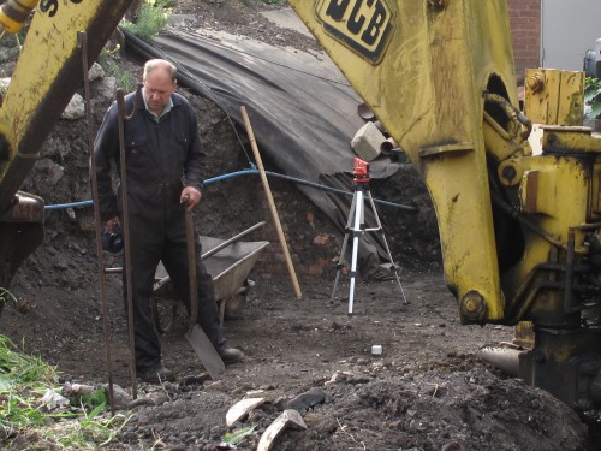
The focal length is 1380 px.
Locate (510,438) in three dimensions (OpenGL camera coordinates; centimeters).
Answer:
(76, -77, -504)

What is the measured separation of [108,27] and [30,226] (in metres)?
1.58

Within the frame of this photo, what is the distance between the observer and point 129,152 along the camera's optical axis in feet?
26.1

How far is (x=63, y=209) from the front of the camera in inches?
393

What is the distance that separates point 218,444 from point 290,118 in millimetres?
6338

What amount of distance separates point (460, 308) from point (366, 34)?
1.06 meters

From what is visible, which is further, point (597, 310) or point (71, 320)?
point (71, 320)

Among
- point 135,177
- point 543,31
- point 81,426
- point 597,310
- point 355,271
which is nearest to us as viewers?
point 597,310

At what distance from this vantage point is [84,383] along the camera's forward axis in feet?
23.4

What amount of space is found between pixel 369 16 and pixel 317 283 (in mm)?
5795

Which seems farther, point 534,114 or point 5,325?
point 5,325

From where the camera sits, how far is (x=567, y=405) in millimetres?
4806

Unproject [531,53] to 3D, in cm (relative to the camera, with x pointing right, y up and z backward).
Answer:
(314, 233, -1854)

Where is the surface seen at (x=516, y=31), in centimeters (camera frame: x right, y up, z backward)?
(294, 264, -1864)

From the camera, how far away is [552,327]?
475cm

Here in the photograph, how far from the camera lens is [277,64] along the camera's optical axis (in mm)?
12594

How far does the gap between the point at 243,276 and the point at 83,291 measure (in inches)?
43.5

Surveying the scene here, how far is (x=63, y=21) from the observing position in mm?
6103

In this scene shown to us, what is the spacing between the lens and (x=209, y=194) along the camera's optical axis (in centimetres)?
1085

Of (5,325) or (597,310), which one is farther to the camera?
(5,325)

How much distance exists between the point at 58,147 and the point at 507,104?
5980 mm

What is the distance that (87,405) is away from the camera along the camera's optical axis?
633 cm

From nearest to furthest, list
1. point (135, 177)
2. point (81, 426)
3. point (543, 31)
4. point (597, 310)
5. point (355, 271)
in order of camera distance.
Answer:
point (597, 310), point (81, 426), point (135, 177), point (355, 271), point (543, 31)
